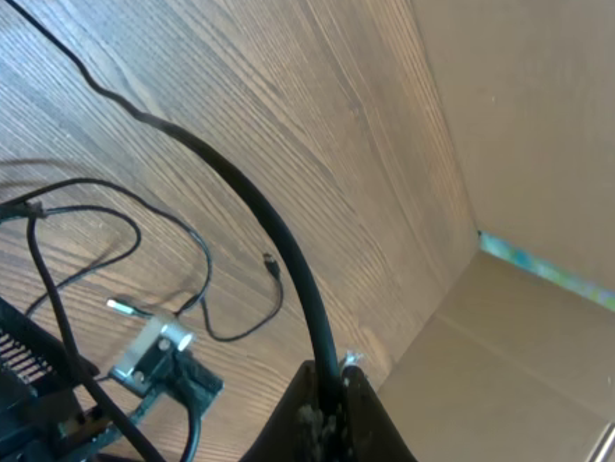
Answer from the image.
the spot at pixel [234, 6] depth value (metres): 0.482
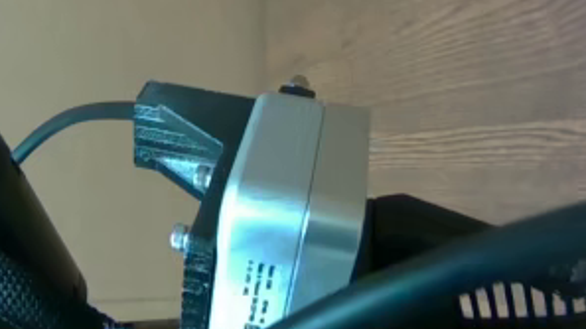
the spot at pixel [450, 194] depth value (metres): 0.676
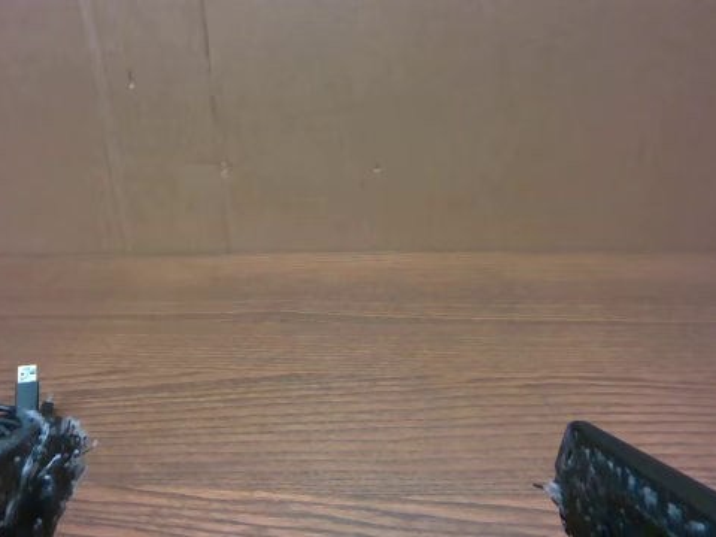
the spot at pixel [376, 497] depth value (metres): 0.299
